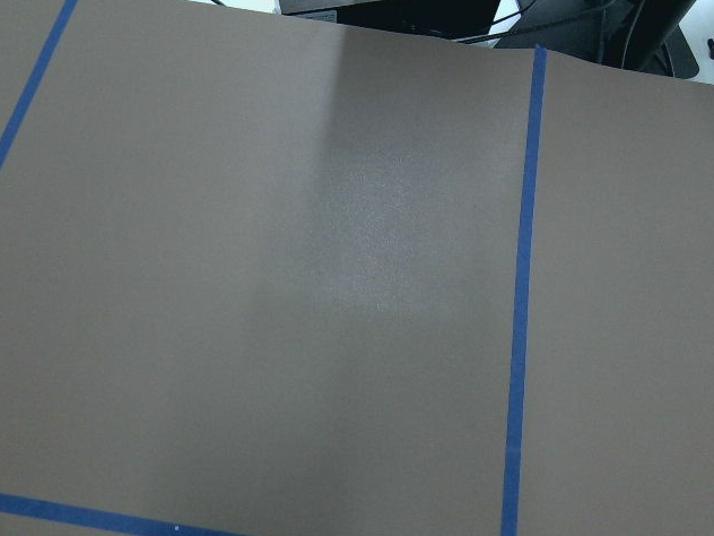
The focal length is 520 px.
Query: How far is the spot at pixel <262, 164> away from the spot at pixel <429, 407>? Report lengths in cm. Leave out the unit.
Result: 21.7
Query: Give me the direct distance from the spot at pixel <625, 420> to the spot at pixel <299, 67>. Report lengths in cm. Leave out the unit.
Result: 36.1
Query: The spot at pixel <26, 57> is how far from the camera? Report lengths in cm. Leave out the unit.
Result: 42.1
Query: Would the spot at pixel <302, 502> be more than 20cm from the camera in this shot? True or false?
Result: True.
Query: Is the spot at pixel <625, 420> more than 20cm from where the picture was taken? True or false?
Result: True.
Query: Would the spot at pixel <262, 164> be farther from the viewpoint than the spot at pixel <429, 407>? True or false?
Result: True.
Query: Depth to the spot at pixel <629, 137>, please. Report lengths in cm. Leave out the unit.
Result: 42.2
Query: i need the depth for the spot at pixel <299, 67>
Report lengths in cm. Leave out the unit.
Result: 43.0
